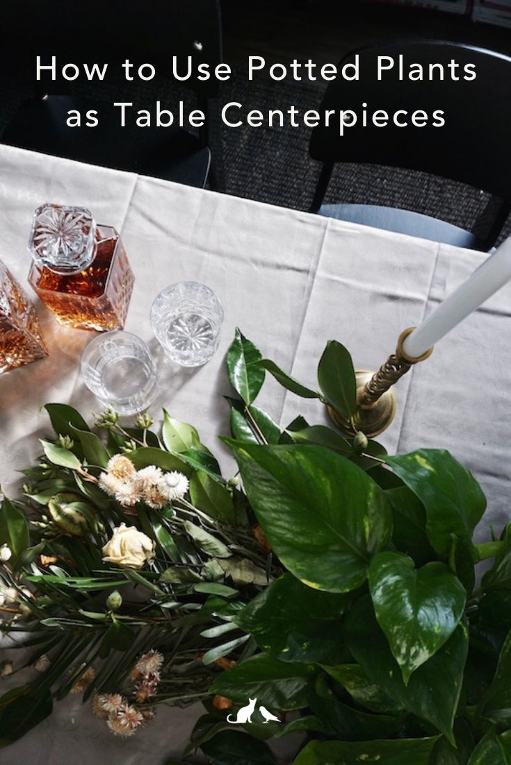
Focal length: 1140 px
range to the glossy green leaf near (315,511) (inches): 35.8
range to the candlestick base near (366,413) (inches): 49.0
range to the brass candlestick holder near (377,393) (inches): 46.0
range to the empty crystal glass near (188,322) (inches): 52.1
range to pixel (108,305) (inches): 49.3
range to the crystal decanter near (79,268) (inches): 47.9
